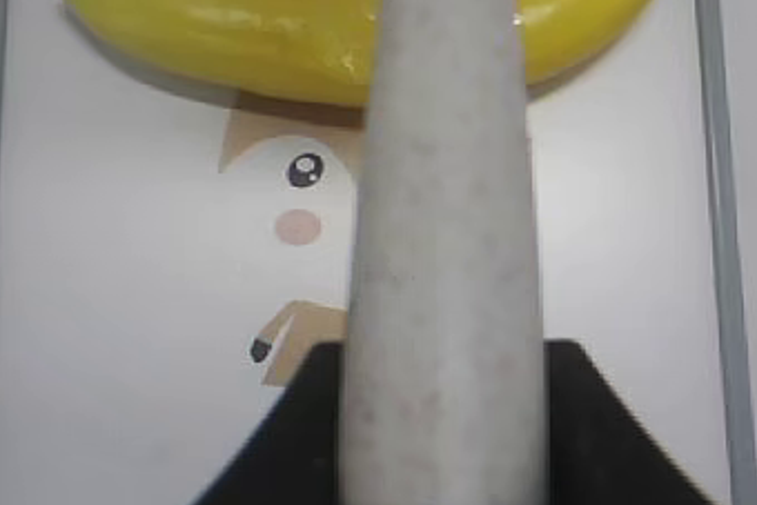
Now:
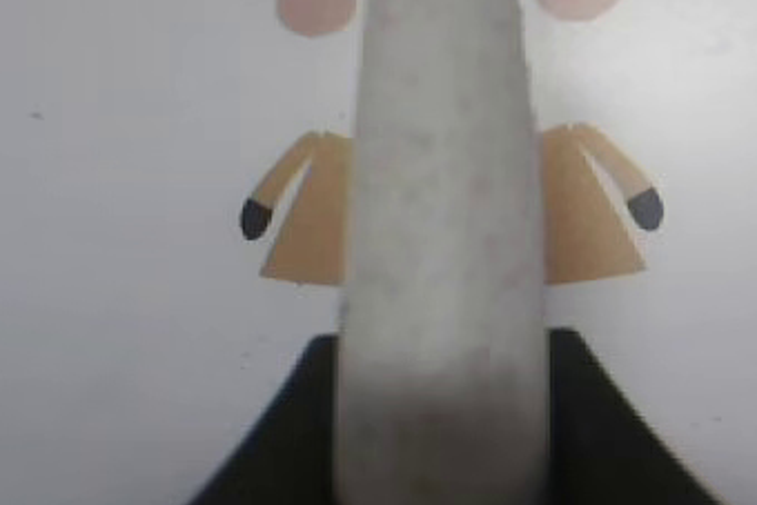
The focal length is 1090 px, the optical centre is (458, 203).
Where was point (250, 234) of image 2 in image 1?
[257, 359]
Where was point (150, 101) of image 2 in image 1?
[196, 278]
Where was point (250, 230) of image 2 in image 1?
[257, 357]
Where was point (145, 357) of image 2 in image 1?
[190, 430]
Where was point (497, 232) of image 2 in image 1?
moved
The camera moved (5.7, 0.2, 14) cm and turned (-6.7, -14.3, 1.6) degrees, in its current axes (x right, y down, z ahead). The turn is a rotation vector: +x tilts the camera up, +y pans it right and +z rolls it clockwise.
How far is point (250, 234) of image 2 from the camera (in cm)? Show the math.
Same point in image 1: (257, 359)
Lens distortion: small
Without the rotation = (257, 359) rotated by (6.7, 14.3, -1.6) degrees = (535, 230)
Shift in x = 535 - 250 = 285 px
Pixels from centre = 535 - 458 = 77 px
Depth = (focal length * move right - pixels from centre * move ahead) / shift = (1090 * 5.7 - 77 * 14) / 285 = (6213 - 1078) / 285 = 5135 / 285 = 18.0 cm
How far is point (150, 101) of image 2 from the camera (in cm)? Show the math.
Same point in image 1: (196, 278)
Lens distortion: small
Without the rotation = (196, 278) rotated by (6.7, 14.3, -1.6) degrees = (474, 153)
Shift in x = 474 - 150 = 324 px
Pixels from centre = 474 - 458 = 16 px
Depth = (focal length * move right - pixels from centre * move ahead) / shift = (1090 * 5.7 - 16 * 14) / 324 = (6213 - 224) / 324 = 5989 / 324 = 18.5 cm
